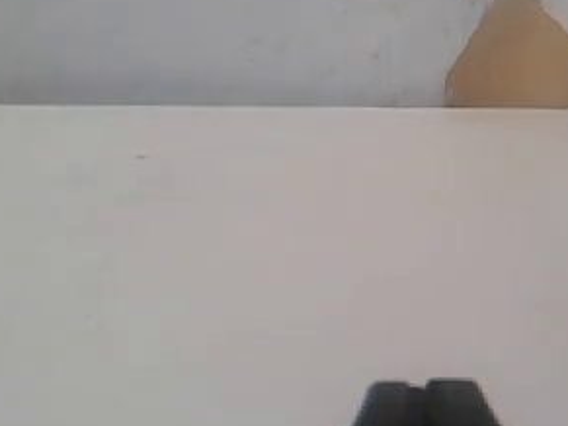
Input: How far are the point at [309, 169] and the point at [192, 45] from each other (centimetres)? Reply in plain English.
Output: Straight-line distance, the point at [309, 169] to the point at [192, 45]: 16.6 centimetres.
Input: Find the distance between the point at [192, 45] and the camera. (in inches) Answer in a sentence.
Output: The camera sees the point at [192, 45] at a depth of 27.0 inches.
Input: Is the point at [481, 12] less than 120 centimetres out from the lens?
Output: yes
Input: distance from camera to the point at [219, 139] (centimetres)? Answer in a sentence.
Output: The point at [219, 139] appears at a camera distance of 62.3 centimetres.
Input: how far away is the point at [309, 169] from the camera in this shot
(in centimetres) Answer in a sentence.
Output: The estimated depth of the point at [309, 169] from the camera is 57.1 centimetres.
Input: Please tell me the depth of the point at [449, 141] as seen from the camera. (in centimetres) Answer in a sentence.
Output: The point at [449, 141] sits 59.4 centimetres from the camera.
